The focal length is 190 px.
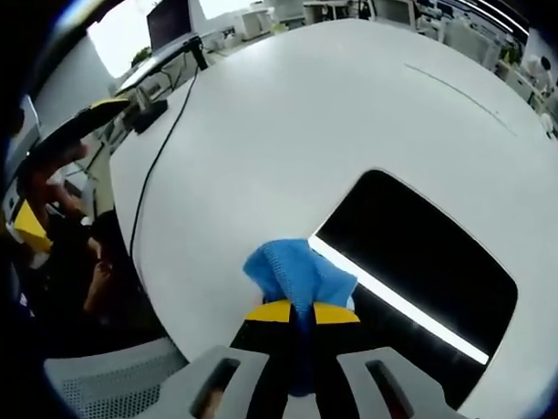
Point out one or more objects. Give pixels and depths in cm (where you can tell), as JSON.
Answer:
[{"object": "thin black cable", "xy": [152, 171]}, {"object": "large white round-edged table", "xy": [291, 129], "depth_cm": 20.9}, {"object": "dark rectangular mirror", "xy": [418, 256]}, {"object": "crumpled blue cleaning cloth", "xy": [296, 275], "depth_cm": 10.4}]

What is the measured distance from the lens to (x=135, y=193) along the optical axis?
237mm

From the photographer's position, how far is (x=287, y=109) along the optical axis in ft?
0.75

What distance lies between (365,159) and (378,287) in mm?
119

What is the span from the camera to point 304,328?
0.285ft

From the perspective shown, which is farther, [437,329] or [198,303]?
[198,303]

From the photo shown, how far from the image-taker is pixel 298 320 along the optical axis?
9.0cm

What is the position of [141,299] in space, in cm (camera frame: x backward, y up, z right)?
(-15.6, -9.7, -15.5)

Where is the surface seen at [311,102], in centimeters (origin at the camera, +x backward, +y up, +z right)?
(-22.6, 14.2, 4.1)

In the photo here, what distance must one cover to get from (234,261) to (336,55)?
1.412 ft

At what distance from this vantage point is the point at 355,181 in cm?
16.2

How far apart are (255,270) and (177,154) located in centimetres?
21.6

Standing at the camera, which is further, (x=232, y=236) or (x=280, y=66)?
(x=280, y=66)

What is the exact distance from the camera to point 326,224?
148 millimetres

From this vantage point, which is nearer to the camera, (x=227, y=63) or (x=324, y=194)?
(x=324, y=194)

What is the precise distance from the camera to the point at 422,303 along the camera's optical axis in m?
0.10

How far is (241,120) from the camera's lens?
239 millimetres

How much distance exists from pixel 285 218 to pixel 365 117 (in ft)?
0.52
